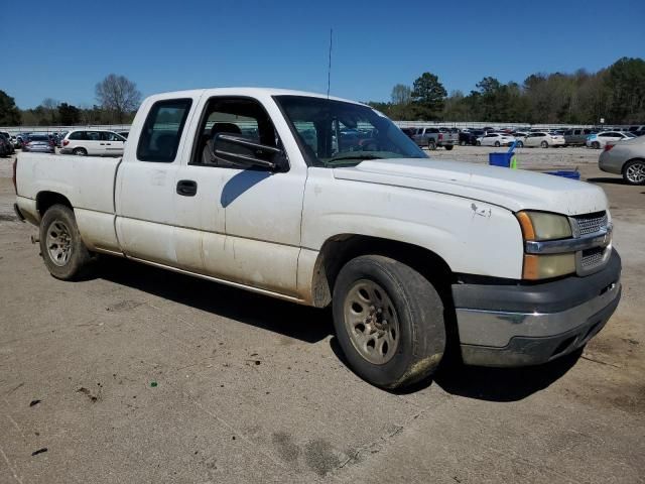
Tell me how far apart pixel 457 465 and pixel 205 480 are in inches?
49.5

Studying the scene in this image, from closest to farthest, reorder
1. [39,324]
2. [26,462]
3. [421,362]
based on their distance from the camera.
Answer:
1. [26,462]
2. [421,362]
3. [39,324]

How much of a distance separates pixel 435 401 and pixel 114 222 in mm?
3325

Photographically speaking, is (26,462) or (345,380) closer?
(26,462)

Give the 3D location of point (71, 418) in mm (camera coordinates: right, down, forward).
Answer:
(-1458, 1026, 3129)

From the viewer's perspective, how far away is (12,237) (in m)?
8.46

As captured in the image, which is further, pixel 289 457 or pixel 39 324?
pixel 39 324

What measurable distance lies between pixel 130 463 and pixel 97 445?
0.28 metres

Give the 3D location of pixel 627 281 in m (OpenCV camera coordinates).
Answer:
(3.36, 0.44, 5.95)

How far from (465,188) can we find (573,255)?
2.36 ft

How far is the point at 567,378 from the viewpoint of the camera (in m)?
3.73

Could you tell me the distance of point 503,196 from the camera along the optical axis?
116 inches

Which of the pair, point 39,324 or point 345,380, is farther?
point 39,324

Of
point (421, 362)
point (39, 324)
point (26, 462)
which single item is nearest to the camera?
point (26, 462)

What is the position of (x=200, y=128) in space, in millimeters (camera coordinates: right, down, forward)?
(-1017, -942, 4480)

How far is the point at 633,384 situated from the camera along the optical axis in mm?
3635

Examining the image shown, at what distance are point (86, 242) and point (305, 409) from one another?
3317 mm

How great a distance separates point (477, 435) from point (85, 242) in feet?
13.8

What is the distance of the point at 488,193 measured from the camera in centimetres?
300

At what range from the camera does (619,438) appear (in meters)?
2.98

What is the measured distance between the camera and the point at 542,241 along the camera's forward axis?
285cm

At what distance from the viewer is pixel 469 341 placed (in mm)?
3029

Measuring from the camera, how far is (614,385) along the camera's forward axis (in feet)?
11.9
